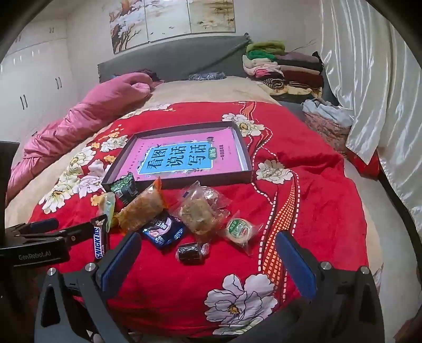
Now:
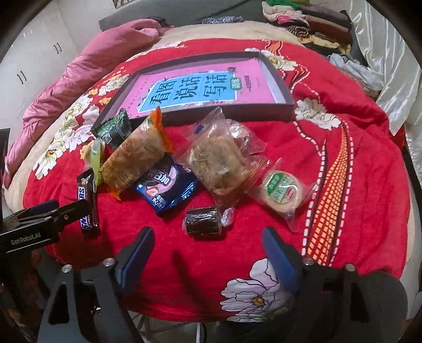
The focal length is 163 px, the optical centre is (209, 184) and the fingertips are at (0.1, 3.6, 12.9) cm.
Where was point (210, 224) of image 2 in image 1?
[193, 252]
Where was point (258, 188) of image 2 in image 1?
[223, 230]
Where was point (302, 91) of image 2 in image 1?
[262, 155]
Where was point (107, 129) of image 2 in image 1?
[119, 187]
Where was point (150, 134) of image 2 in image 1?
[154, 196]
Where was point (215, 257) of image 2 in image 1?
[198, 275]
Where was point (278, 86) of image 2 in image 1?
[244, 154]
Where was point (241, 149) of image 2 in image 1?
[212, 206]
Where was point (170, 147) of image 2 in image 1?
[167, 205]
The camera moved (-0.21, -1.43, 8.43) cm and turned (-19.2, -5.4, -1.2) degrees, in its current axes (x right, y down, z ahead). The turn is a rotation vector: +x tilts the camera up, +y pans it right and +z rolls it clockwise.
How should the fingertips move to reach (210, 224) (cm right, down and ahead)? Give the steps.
Same point in image 1: (193, 252)
Lens distortion: too large to triangulate
Depth by eye ≈ 12.8 cm
Right of the camera = (x - centre x) * depth / focal length = (210 - 209) * 12.8 / 163 = 0.1 cm
Down from the camera = (y - centre y) * depth / focal length = (224 - 184) * 12.8 / 163 = 3.1 cm
Offset = (right, down, depth) - fingertips = (0.1, 3.1, 12.8) - (0.1, 3.6, 12.9) = (0.0, -0.5, -0.1) cm
Would the fingertips close on that exact spot? yes
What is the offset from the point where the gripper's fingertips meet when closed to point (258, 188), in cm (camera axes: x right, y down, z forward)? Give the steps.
Same point in image 1: (223, 230)
Lens distortion: small
With the camera's turn undone = (223, 230) rotated by (19.2, 5.4, 1.2) degrees = (238, 175)
Shift in x = 238 - 258 = -20 px
Pixels from centre = 238 - 209 = 29 px
Depth = (focal length * move right - pixels from centre * move ahead) / shift = (163 * (-0.21) - 29 * 8.43) / (-20) = (-34.23 - 244.47) / (-20) = -278.7 / (-20) = 13.9 cm
Right of the camera = (x - centre x) * depth / focal length = (258 - 209) * 13.9 / 163 = 4.2 cm
Down from the camera = (y - centre y) * depth / focal length = (188 - 184) * 13.9 / 163 = 0.3 cm
Offset = (right, down, depth) - fingertips = (4.2, 0.3, 13.9) - (0.1, 3.6, 12.9) = (4.1, -3.3, 1.0) cm
Would the fingertips close on that exact spot? no
